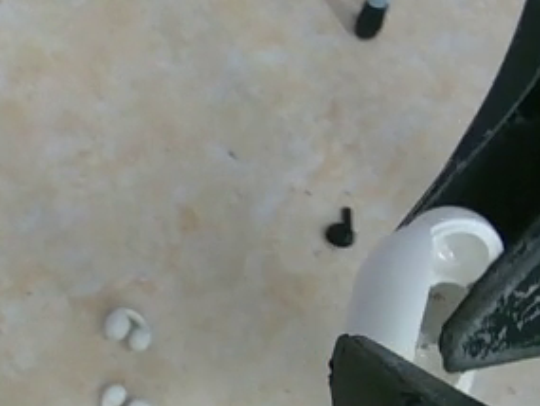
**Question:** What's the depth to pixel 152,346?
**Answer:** Around 474 mm.

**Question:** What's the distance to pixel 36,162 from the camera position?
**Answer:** Around 483 mm.

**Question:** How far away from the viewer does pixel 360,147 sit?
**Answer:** Around 592 mm.

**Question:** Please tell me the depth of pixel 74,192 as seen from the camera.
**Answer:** Around 487 mm.

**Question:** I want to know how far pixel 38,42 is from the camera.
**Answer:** Around 513 mm.

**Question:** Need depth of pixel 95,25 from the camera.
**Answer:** Around 536 mm.

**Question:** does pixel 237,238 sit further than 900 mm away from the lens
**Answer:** Nope.

